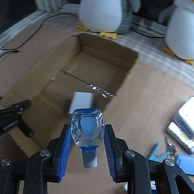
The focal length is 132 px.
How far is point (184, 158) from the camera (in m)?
0.17
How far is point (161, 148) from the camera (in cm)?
19.7
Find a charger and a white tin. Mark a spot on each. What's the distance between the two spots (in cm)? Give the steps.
Charger: pixel (82, 101), depth ≈ 23.7 cm
White tin: pixel (193, 115), depth ≈ 19.4 cm
Difference across the image ≈ 21.8 cm
Depth difference = 23.7 - 19.4 = 4.3 cm
Straight-line distance = √(difference across the image² + depth difference²) = √(21.8² + 4.3²) = 22.2 cm
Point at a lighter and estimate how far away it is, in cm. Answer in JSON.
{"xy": [182, 139], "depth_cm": 18.7}
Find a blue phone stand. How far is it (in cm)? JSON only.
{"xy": [190, 164], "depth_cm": 16.3}
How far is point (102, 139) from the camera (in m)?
0.11
